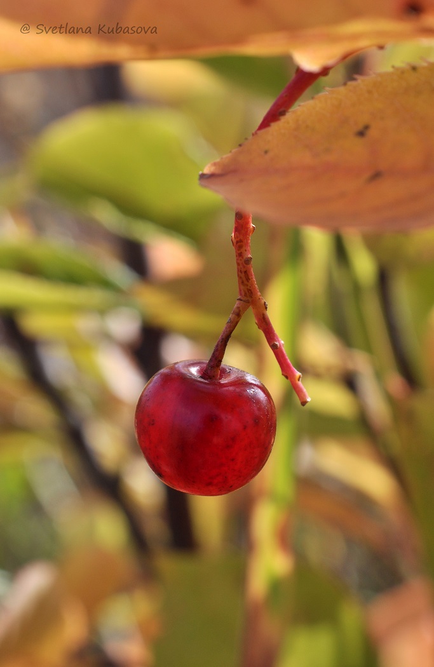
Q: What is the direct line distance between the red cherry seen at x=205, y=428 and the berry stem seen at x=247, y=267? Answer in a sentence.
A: The direct distance between the red cherry seen at x=205, y=428 and the berry stem seen at x=247, y=267 works out to 1.2 centimetres.
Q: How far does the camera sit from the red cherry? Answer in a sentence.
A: The red cherry is at a depth of 6.6 centimetres.
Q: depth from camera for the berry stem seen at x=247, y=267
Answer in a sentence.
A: The distance between the lens and the berry stem seen at x=247, y=267 is 5.9 centimetres.
